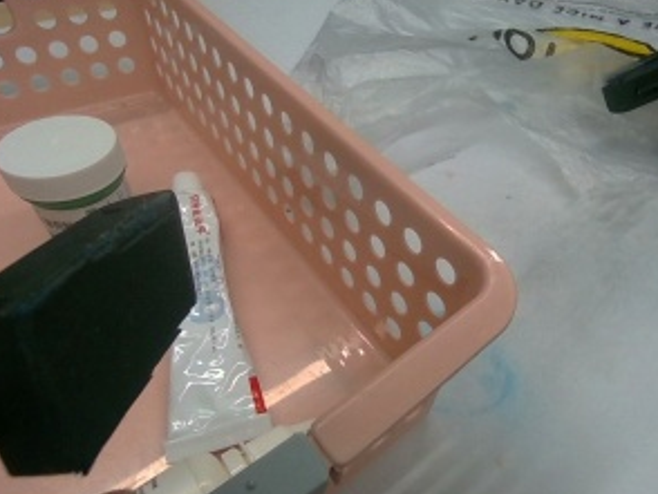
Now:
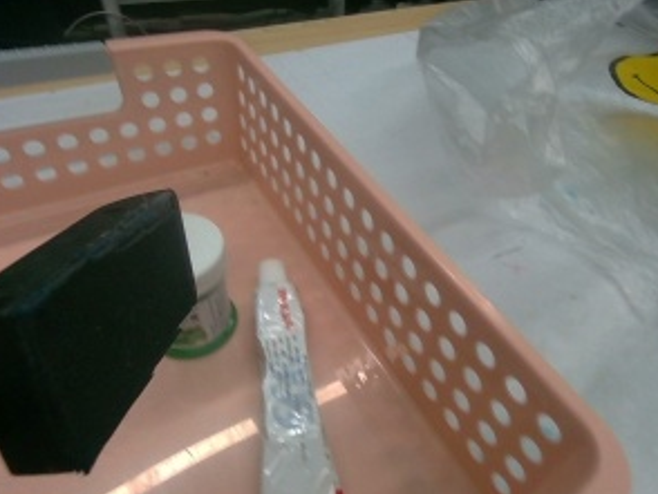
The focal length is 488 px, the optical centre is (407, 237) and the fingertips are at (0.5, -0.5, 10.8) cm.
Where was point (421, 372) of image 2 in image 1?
[339, 258]
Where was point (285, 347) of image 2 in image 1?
[197, 249]
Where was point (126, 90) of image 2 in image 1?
[14, 8]
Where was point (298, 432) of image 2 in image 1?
[209, 325]
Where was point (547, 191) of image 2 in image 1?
[482, 105]
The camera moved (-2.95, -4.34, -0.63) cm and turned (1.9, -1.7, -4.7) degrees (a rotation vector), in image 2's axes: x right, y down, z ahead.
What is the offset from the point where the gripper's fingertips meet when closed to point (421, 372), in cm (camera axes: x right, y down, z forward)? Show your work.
In image 1: (339, 258)
Lens distortion: small
Corrected for the turn = (339, 258) rotated by (-1.9, 1.7, 4.7) degrees = (351, 269)
Parallax in y = 269 - 372 = -103 px
Pixels from centre = 269 - 237 = 32 px
Depth = (focal length × move down - pixels from centre × move ahead) / parallax = (488 × (-4.34) - 32 × (-0.63)) / (-103) = (-2117.92 - (-20.16)) / (-103) = -2097.76 / (-103) = 20.4 cm
Right of the camera = (x - centre x) × depth / focal length = (421 - 407) × 20.4 / 488 = 0.6 cm
Down from the camera = (y - centre y) × depth / focal length = (372 - 237) × 20.4 / 488 = 5.6 cm
Offset = (right, down, depth) - fingertips = (0.6, 5.6, 20.4) - (0.5, -0.5, 10.8) = (0.1, 6.1, 9.6) cm
Would the fingertips close on that exact spot? no
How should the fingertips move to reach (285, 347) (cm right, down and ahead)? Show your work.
In image 1: (197, 249)
Lens distortion: small
Corrected for the turn = (197, 249) rotated by (-1.9, 1.7, 4.7) degrees = (213, 248)
Parallax in y = 248 - 347 = -99 px
Pixels from centre = 248 - 237 = 11 px
Depth = (focal length × move down - pixels from centre × move ahead) / parallax = (488 × (-4.34) - 11 × (-0.63)) / (-99) = (-2117.92 - (-6.93)) / (-99) = -2110.99 / (-99) = 21.3 cm
Right of the camera = (x - centre x) × depth / focal length = (285 - 407) × 21.3 / 488 = -5.3 cm
Down from the camera = (y - centre y) × depth / focal length = (347 - 237) × 21.3 / 488 = 4.8 cm
Offset = (right, down, depth) - fingertips = (-5.3, 4.8, 21.3) - (0.5, -0.5, 10.8) = (-5.8, 5.3, 10.5) cm
Would the fingertips close on that exact spot? no
